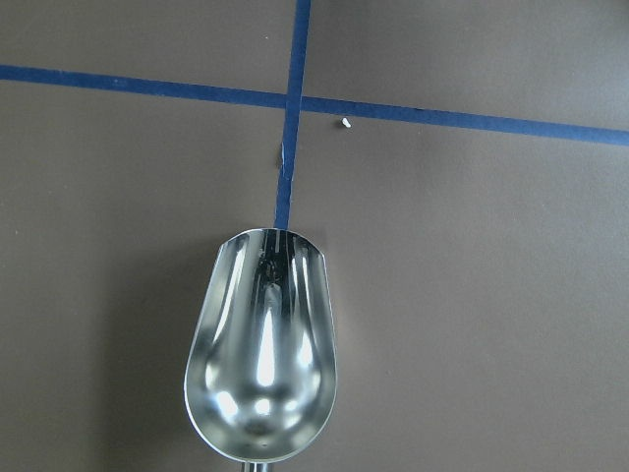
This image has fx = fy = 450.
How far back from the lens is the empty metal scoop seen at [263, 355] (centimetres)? 30.3 cm
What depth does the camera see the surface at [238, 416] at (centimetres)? 29.7 cm
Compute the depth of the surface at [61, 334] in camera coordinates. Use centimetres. 32.6 cm
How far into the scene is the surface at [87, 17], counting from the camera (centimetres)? 31.2 cm
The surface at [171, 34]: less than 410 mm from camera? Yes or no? Yes
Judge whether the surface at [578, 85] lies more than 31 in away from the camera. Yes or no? No
